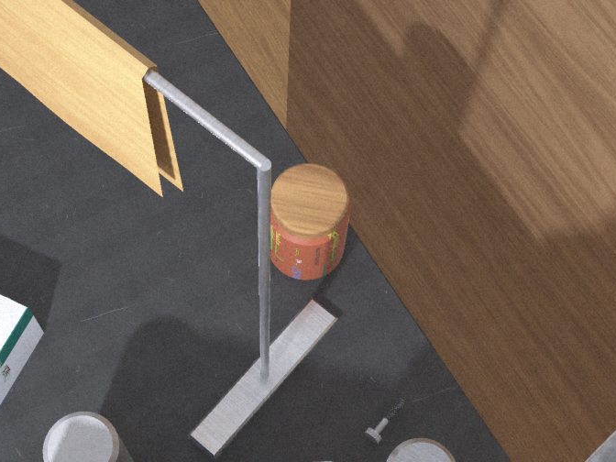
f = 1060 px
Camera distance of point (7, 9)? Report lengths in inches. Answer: ~24.4 in.
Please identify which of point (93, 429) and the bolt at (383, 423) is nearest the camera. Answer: Point (93, 429).
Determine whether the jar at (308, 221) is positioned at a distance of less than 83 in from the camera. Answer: Yes.
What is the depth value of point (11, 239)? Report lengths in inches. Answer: ~37.3 in.
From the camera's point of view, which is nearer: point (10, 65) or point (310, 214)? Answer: Point (10, 65).
